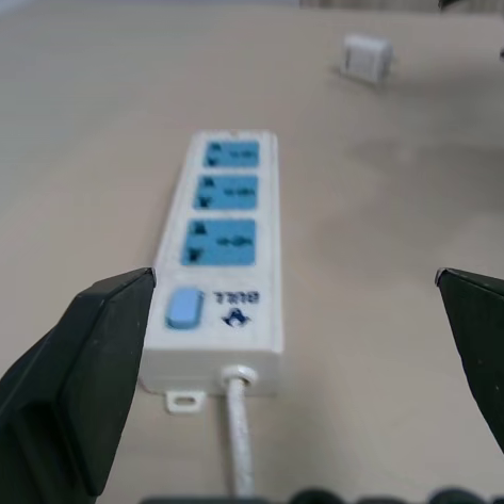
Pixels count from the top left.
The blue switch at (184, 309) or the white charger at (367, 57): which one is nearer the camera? the blue switch
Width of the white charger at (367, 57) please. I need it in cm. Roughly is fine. 5 centimeters
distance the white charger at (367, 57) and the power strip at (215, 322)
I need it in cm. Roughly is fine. 34 centimeters
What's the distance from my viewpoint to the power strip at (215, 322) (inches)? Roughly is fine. 6 inches
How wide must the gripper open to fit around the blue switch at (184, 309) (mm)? 13 millimeters
